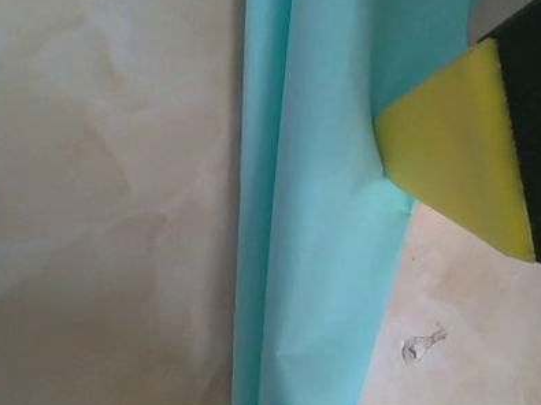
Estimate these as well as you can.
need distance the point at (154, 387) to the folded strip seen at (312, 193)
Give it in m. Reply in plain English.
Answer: The point at (154, 387) and the folded strip seen at (312, 193) sit about 0.047 meters from each other.
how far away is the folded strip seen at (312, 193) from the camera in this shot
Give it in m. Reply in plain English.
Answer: In this image, the depth of the folded strip seen at (312, 193) is roughly 0.105 meters.
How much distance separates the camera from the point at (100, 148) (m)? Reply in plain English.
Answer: The z-distance from the camera to the point at (100, 148) is 0.091 meters.
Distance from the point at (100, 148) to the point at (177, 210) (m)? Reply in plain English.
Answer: The Euclidean distance from the point at (177, 210) to the point at (100, 148) measures 0.017 meters.
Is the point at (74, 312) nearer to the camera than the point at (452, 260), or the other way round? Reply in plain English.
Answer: When the point at (452, 260) and the point at (74, 312) are compared by distance to the camera, the closer is the point at (74, 312).
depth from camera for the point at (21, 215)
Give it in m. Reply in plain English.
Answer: The depth of the point at (21, 215) is 0.085 meters.
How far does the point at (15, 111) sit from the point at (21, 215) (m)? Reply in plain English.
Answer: The segment joining the point at (21, 215) and the point at (15, 111) has a length of 0.016 meters.
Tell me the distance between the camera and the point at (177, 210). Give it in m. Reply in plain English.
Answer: The camera sees the point at (177, 210) at a depth of 0.097 meters.
